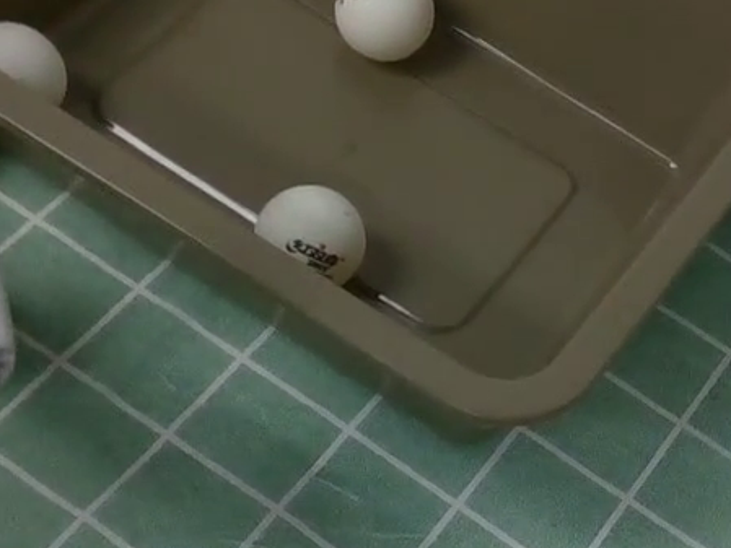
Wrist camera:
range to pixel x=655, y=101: 23.7 inches.
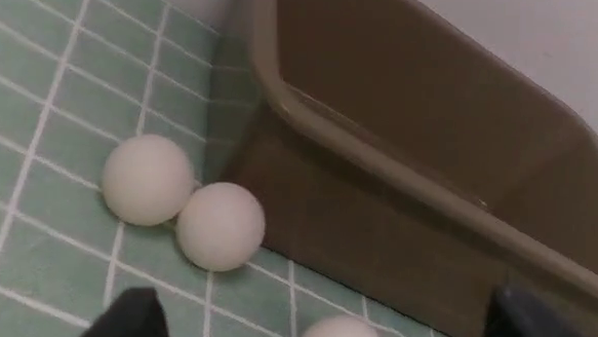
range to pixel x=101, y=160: 17.3 inches.
